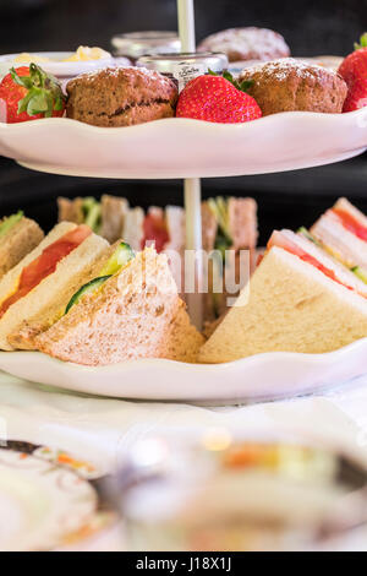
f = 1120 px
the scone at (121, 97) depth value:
61.6 cm.
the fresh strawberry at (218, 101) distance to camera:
61.9 cm.
